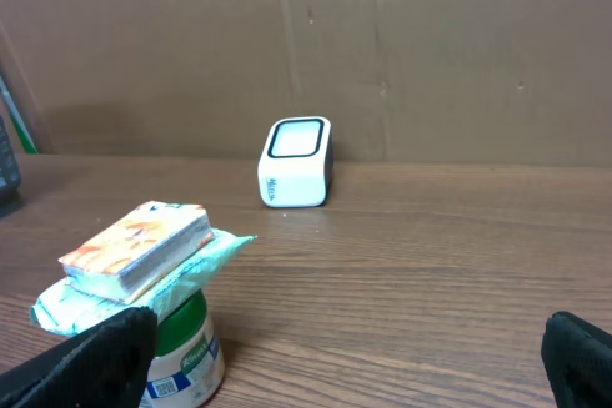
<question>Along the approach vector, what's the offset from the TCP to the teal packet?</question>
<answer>10.5 centimetres</answer>
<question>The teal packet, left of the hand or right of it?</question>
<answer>left</answer>
